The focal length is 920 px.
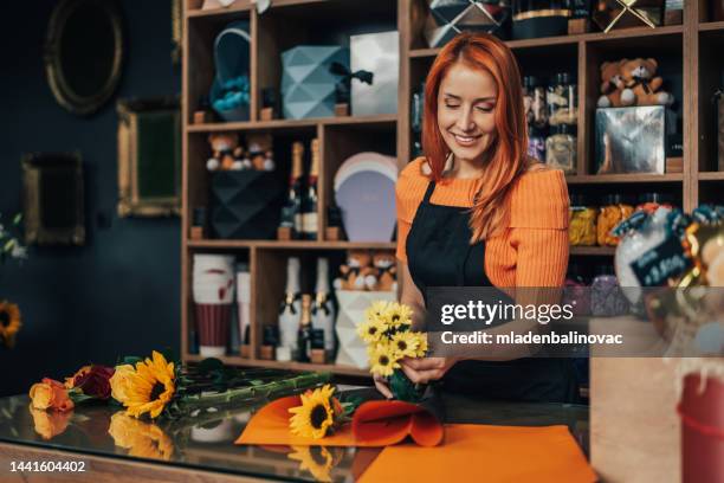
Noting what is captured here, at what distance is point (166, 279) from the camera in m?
4.66

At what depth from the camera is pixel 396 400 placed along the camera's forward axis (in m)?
1.47

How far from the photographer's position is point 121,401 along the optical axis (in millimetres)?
1742

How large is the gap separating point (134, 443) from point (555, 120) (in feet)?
7.10

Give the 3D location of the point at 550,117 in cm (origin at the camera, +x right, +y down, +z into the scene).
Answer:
(66, -43, 322)

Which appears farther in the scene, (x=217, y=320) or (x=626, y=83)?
(x=217, y=320)

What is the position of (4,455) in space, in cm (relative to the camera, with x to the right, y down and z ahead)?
(-60, 36, 154)

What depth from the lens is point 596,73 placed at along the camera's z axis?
10.6ft

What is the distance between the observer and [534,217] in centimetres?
214

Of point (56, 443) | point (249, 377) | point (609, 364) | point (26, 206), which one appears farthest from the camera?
point (26, 206)

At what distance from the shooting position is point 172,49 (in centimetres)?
459

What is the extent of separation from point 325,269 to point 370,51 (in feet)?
2.94

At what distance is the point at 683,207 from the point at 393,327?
1.82 metres

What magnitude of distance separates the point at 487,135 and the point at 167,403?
100cm

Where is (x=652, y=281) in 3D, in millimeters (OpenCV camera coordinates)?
(376, 51, 1188)

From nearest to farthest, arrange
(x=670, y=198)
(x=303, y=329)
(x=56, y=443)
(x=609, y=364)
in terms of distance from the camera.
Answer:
(x=609, y=364)
(x=56, y=443)
(x=670, y=198)
(x=303, y=329)

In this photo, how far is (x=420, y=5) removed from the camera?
11.3 ft

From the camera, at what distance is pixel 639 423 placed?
121 centimetres

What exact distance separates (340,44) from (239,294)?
46.3 inches

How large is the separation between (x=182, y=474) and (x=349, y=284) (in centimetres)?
232

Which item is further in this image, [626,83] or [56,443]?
[626,83]

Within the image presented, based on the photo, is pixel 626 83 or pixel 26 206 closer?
pixel 626 83

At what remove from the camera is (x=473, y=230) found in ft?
7.41
